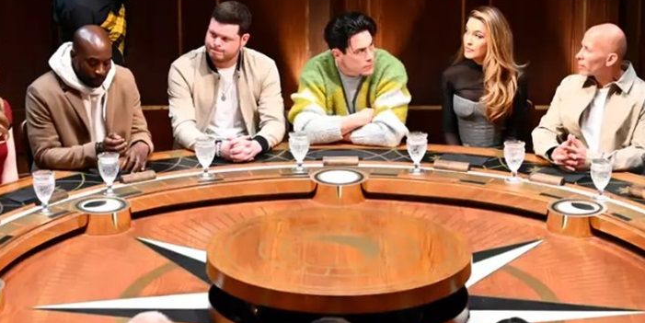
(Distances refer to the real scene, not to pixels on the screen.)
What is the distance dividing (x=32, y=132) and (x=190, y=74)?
2.58ft

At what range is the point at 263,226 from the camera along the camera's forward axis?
589 centimetres

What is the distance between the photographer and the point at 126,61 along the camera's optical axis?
9.18m

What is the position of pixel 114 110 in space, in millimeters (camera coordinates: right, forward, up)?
(-851, 7055, 208)

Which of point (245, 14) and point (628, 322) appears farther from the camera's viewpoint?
point (245, 14)

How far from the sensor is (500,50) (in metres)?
7.56

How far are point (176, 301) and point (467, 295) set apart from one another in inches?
37.5

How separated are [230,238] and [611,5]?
3.95 meters

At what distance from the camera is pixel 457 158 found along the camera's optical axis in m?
6.75

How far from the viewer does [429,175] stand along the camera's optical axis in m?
6.54

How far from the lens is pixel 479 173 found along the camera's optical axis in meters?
6.57

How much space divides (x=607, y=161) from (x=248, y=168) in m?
1.41

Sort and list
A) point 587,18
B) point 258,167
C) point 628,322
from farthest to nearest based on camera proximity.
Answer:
1. point 587,18
2. point 258,167
3. point 628,322

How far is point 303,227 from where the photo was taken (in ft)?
19.4

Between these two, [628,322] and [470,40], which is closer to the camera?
[628,322]

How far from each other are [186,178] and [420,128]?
3.10m

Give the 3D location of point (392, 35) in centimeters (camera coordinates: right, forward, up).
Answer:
(38, 927, 68)

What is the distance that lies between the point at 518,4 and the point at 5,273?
13.7 feet

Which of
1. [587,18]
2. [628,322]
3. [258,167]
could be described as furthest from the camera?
[587,18]

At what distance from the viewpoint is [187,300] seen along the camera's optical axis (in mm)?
5633

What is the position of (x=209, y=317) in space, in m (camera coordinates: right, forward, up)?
(-0.36, 5.53, -0.50)

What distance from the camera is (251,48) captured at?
925 centimetres
